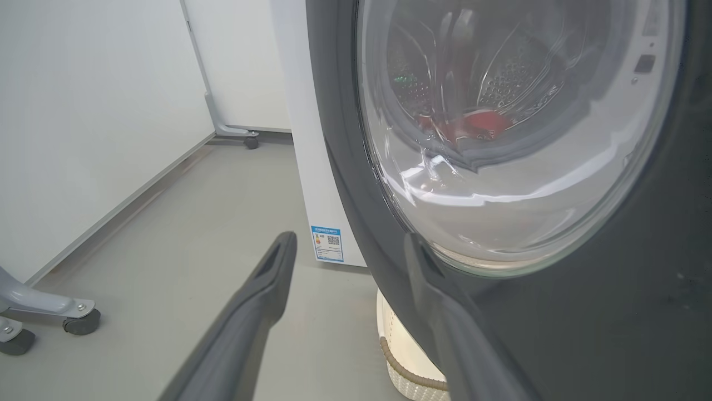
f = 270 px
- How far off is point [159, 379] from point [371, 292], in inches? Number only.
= 14.9
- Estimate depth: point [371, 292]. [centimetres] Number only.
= 56.3
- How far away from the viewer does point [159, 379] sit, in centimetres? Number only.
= 38.6
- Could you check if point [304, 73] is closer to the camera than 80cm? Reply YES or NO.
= YES
